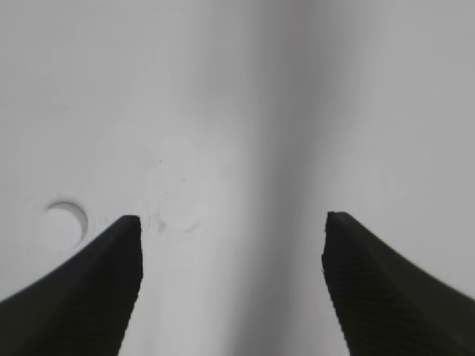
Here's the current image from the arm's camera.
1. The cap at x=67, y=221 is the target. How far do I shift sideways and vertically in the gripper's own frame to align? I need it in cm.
left by 14.2, down by 10.2
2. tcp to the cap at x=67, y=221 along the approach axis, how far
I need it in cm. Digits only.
17.1
